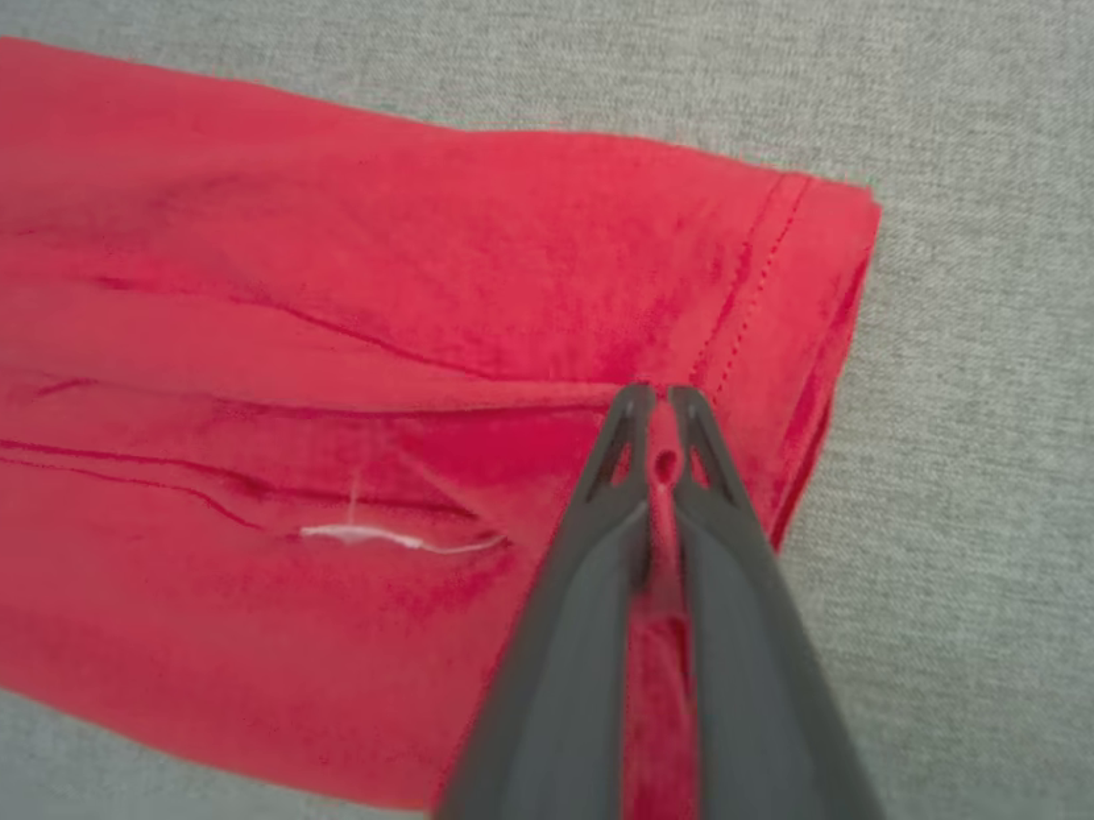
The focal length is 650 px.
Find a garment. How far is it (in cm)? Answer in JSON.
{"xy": [227, 330], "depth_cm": 13.0}
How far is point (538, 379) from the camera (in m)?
0.12
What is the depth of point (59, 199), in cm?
13.4
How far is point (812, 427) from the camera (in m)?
0.12
